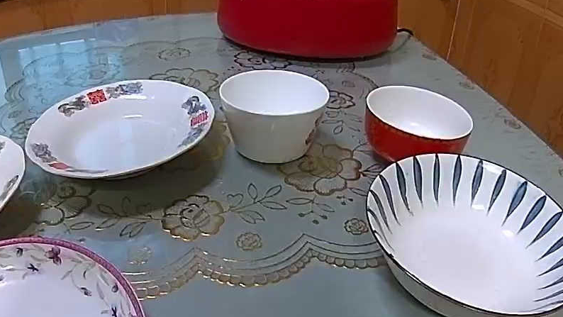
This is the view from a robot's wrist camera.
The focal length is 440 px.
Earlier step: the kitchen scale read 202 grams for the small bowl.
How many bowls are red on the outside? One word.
One
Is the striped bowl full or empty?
The striped bowl is empty.
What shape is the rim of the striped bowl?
The rim of the striped bowl is round.
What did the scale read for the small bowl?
The scale read 202 grams.
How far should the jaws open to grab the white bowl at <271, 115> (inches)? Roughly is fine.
3 inches
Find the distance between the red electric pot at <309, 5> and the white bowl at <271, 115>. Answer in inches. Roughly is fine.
12 inches
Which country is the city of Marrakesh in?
Morocco
